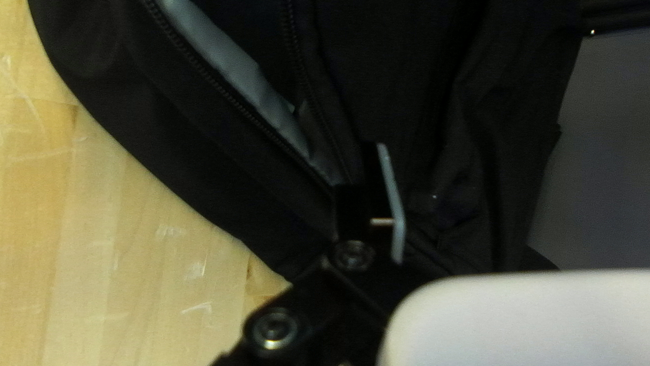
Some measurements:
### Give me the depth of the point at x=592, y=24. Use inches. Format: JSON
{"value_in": 25.7}

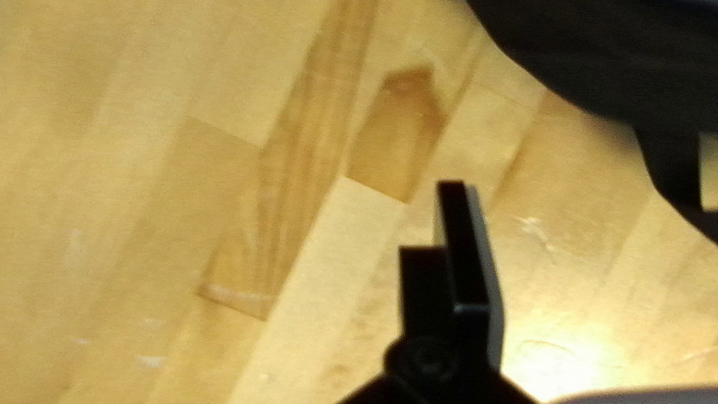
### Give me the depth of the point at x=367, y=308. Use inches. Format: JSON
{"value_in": 11.7}

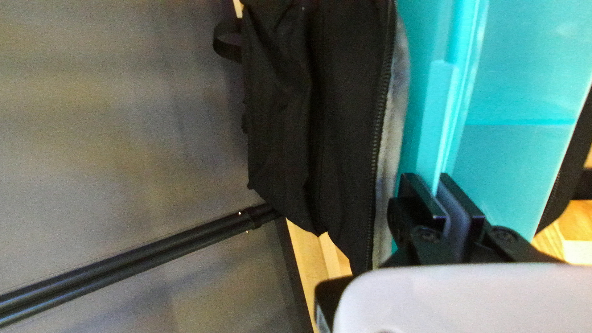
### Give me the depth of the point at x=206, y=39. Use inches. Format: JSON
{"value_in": 28.8}

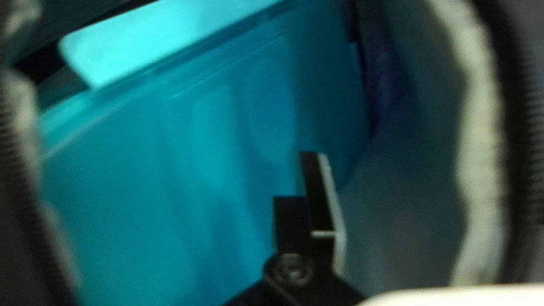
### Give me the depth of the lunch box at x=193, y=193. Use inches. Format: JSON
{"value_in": 9.0}

